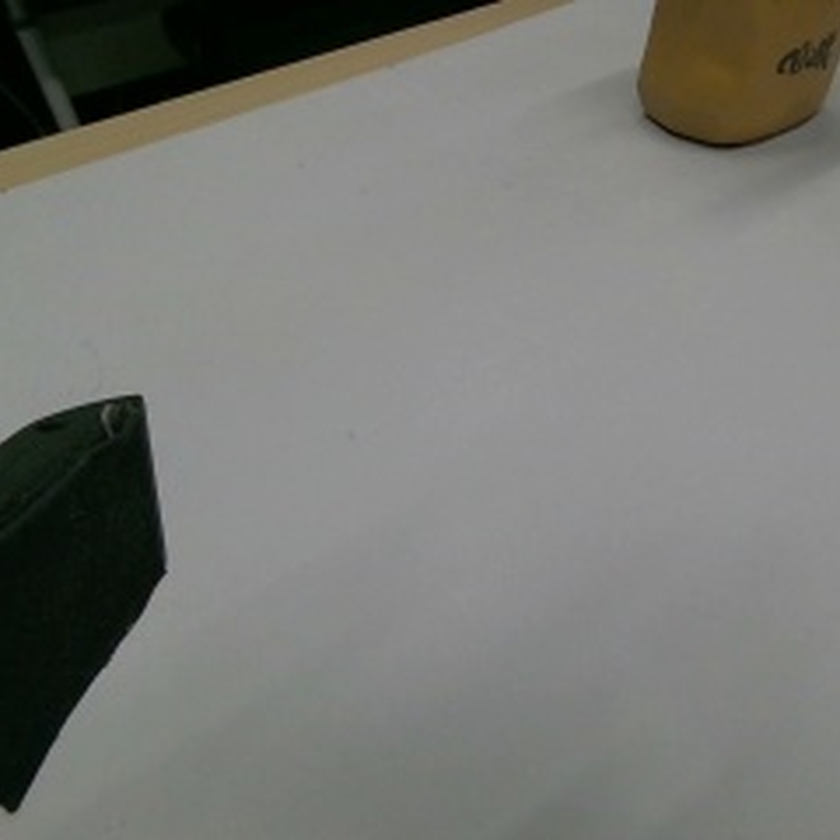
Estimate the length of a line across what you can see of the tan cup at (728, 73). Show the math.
Physical size: about 7.8 cm
Endpoints: (642, 73), (834, 73)
Size in pixels = 834 - 642 = 192 px
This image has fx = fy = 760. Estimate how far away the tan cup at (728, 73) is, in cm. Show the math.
Distance = focal length * physical size / size in pixels = 760 * 7.8 / 192 = 30.9 cm
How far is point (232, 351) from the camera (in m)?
0.242
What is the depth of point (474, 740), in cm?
15.1
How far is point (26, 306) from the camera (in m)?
0.267
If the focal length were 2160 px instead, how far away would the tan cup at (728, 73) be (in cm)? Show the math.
Distance = focal length * physical size / size in pixels = 2160 * 7.8 / 192 = 87.8 cm
